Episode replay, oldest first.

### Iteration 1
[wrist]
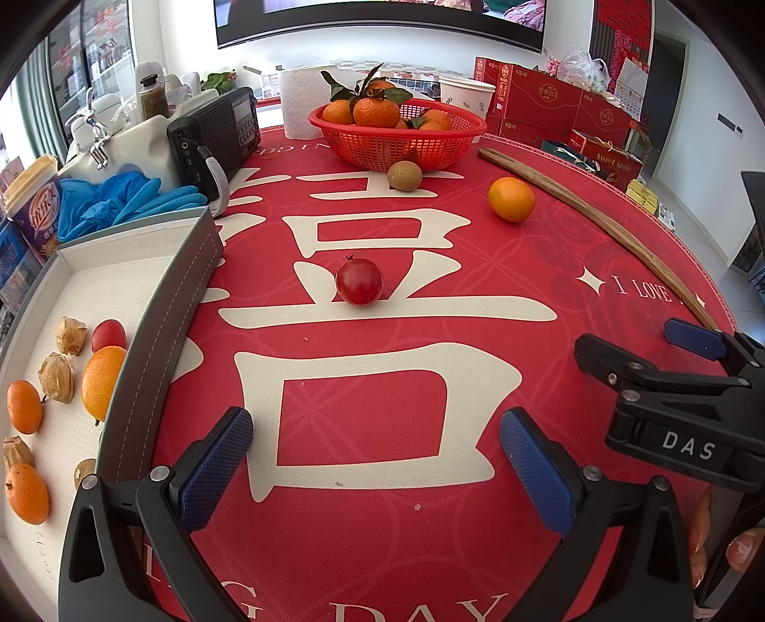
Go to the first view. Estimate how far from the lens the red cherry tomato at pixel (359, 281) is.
The red cherry tomato at pixel (359, 281) is at a depth of 13.5 cm.
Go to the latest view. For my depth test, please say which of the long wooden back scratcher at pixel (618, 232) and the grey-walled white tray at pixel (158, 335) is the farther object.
Of the long wooden back scratcher at pixel (618, 232) and the grey-walled white tray at pixel (158, 335), the one farther from the camera is the long wooden back scratcher.

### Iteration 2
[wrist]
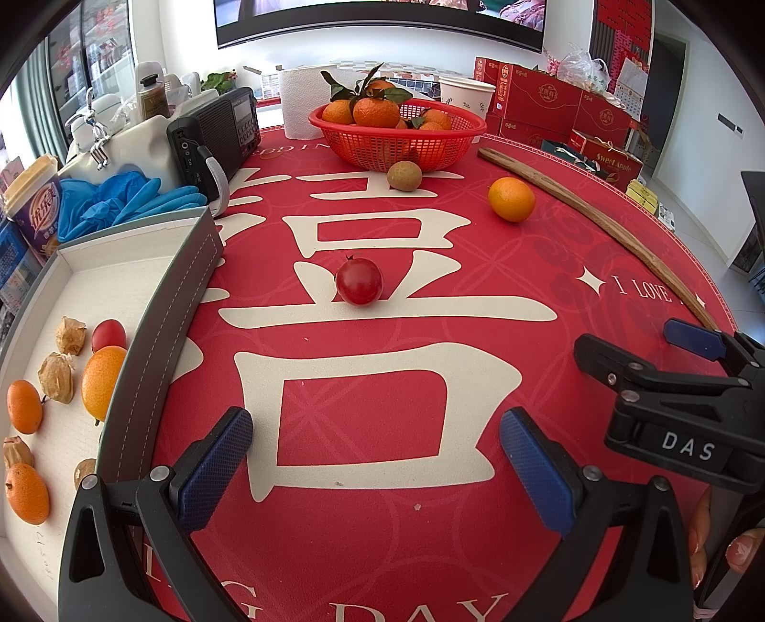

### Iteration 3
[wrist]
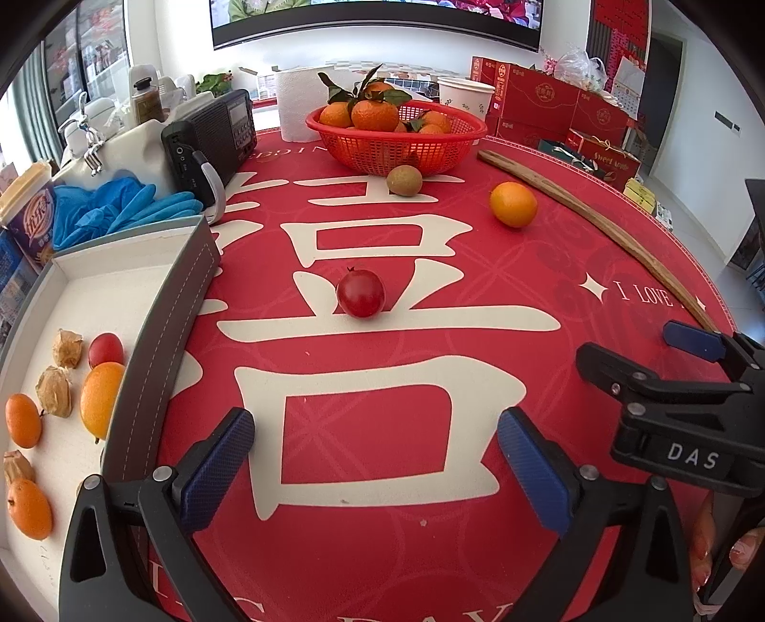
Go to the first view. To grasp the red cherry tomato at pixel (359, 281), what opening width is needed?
The red cherry tomato at pixel (359, 281) measures 2.2 cm across.
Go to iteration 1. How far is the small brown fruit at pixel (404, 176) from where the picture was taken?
The z-distance from the camera to the small brown fruit at pixel (404, 176) is 20.4 cm.
